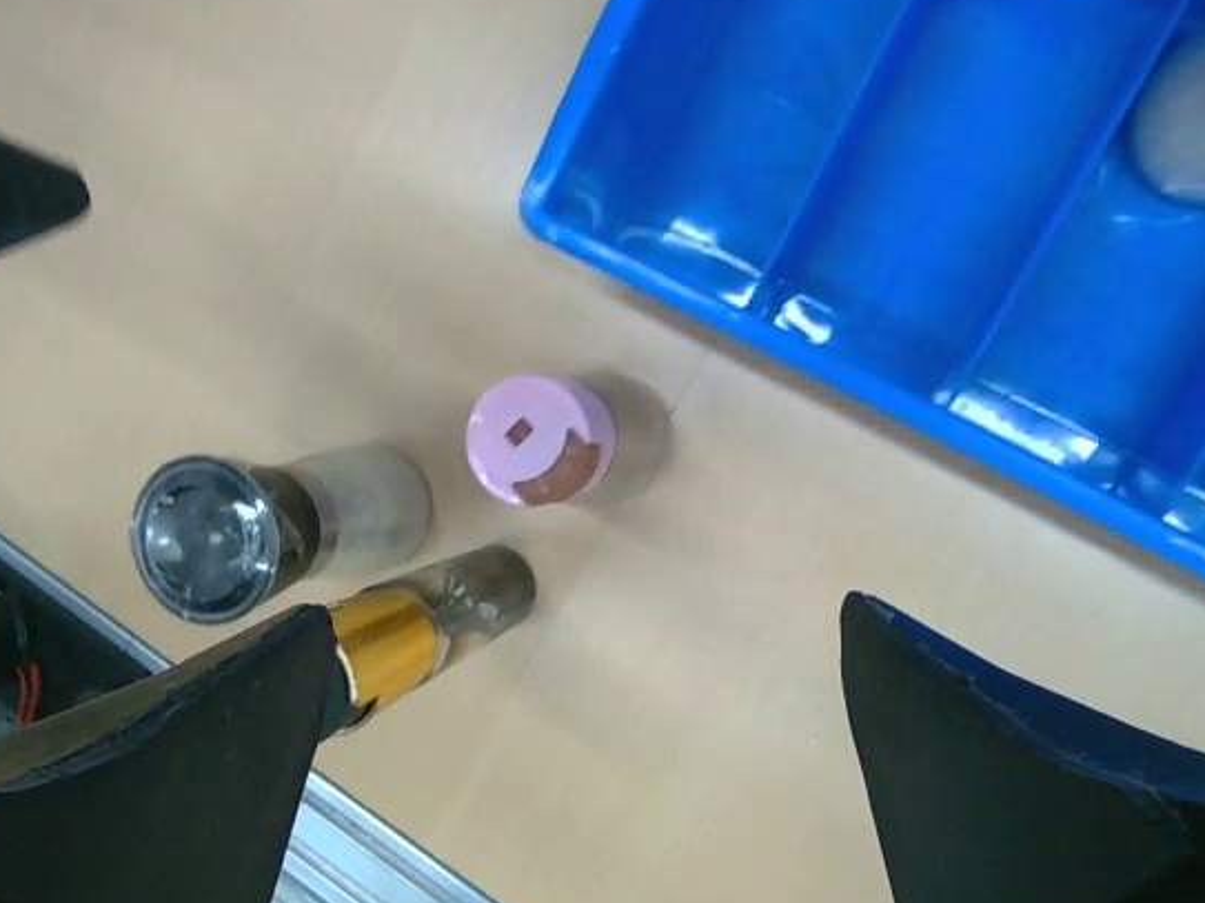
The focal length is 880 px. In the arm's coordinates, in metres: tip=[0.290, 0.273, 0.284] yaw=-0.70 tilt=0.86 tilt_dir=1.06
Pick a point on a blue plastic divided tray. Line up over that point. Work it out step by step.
Blue plastic divided tray: pixel (864, 167)
Spot straight below the gripper: (730, 527)
Gap right in the image ≈ 0.060 m
Gap up in the image ≈ 0.152 m
Image right, in the arm's axes = (cos(yaw), sin(yaw)) = (cos(-0.70), sin(-0.70)) = (0.765, -0.644)
Image up, in the arm's axes = (-sin(yaw), cos(yaw)) = (0.644, 0.765)
Move = gap right · image right + gap up · image up = 0.060 · (0.765, -0.644) + 0.152 · (0.644, 0.765) = (0.144, 0.078) m
Target = tip + move = (0.290, 0.273) + (0.144, 0.078) = (0.434, 0.351) m
Length of the move = √(0.144² + 0.078²) = 0.164 m
Lined up already (within 0.02 m)? 0.164 ≥ 0.02, so no
